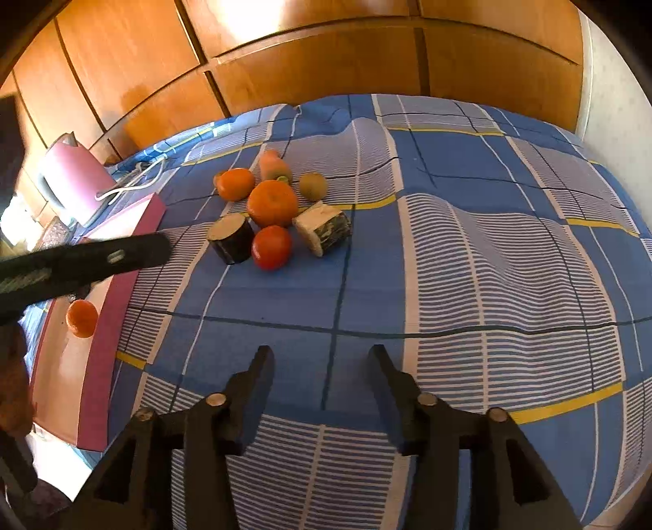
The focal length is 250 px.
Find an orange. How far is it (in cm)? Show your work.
Position in the image: (272, 203)
Opposite edges: (246, 205), (298, 201)
Apparent size = sqrt((298 - 246)^2 + (205 - 201)^2) = 52 px
Actual size: about 4.0 cm
Distance from the camera = focal length * actual size / apparent size = 250 * 4.0 / 52 = 19.2 cm
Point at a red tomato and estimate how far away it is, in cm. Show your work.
Position in the image: (272, 244)
Opposite edges: (271, 225), (271, 269)
Apparent size = 269 - 225 = 44 px
Actual size: about 2.9 cm
Distance from the camera = focal length * actual size / apparent size = 250 * 2.9 / 44 = 16.5 cm
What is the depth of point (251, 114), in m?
0.371
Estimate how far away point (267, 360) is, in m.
0.104
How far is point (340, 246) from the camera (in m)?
0.172
